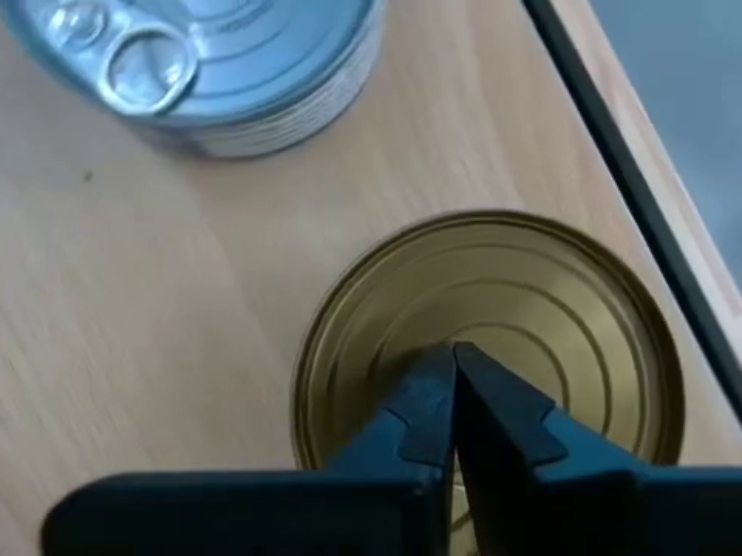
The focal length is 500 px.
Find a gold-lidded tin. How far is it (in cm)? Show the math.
Location: (495, 278)
Edge pixels: (307, 340), (672, 337)
Size in pixels = sqrt((672 - 307)**2 + (340 - 337)**2) = 365 px
Real size ~ 9.5 cm
Depth = focal length * real size / size in pixels = 500 * 9.5 / 365 = 13.0 cm
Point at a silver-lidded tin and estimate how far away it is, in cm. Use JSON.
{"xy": [231, 74], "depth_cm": 10.4}
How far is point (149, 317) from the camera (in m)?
0.132
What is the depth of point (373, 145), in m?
0.137
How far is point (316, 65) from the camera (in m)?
0.107
